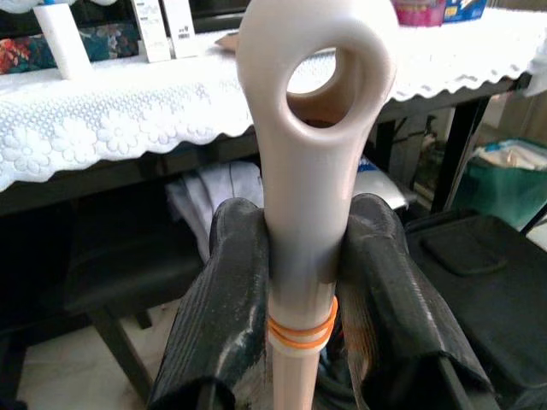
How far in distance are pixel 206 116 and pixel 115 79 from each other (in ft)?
0.446

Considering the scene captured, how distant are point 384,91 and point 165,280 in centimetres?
59.1

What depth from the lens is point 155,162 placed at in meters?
0.527

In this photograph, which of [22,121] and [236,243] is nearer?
[236,243]

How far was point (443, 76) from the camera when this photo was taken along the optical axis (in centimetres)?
66.0

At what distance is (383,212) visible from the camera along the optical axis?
0.091 metres

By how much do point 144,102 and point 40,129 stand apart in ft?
0.439

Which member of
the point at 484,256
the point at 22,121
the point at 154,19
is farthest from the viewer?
the point at 484,256

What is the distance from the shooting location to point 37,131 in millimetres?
443

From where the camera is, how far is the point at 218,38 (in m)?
0.665

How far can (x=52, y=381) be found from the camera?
88.6cm

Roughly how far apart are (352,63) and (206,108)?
47.9 centimetres

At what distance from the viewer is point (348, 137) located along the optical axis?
0.213 ft

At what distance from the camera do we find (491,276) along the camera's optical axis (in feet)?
2.692

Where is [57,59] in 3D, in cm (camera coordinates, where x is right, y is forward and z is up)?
(-31.5, 49.6, 20.9)

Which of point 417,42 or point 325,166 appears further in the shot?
point 417,42

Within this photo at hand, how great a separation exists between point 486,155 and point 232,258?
1400 mm

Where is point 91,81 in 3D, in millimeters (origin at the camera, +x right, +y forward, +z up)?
(-262, 489, 175)

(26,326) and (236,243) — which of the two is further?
(26,326)

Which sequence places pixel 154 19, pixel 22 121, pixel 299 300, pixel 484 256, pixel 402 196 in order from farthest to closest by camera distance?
1. pixel 484 256
2. pixel 402 196
3. pixel 154 19
4. pixel 22 121
5. pixel 299 300

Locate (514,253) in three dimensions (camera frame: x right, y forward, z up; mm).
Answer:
(599, 873, -123)

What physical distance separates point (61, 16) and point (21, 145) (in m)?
0.188

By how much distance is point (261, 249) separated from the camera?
0.252ft
